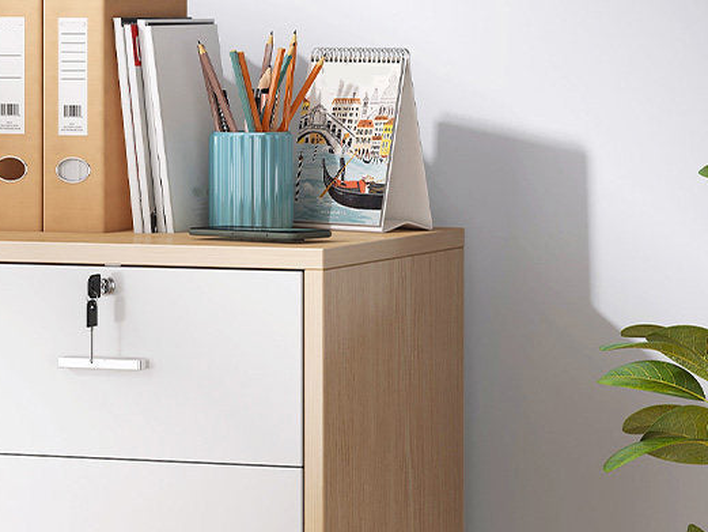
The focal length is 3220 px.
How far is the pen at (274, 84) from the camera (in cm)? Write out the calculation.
Edge pixels: (279, 47), (263, 131)
True size across the line of sight ≈ 9.9 cm
Apparent size = √((279 - 263)² + (131 - 47)²) = 86 px
Depth = focal length × true size / apparent size = 3220 × 9.9 / 86 = 370.7 cm
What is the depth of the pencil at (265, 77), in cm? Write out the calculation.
Edge pixels: (273, 34), (258, 110)
True size across the line of sight ≈ 9.1 cm
Apparent size = √((273 - 258)² + (110 - 34)²) = 77 px
Depth = focal length × true size / apparent size = 3220 × 9.1 / 77 = 380.5 cm
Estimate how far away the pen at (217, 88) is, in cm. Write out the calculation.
Edge pixels: (197, 44), (228, 132)
True size across the line of sight ≈ 10.8 cm
Apparent size = √((228 - 197)² + (132 - 44)²) = 93 px
Depth = focal length × true size / apparent size = 3220 × 10.8 / 93 = 373.9 cm
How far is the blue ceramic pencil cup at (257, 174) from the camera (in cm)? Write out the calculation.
Edge pixels: (251, 132), (251, 229)
True size across the line of sight ≈ 10.9 cm
Apparent size = 229 - 132 = 97 px
Depth = focal length × true size / apparent size = 3220 × 10.9 / 97 = 361.8 cm
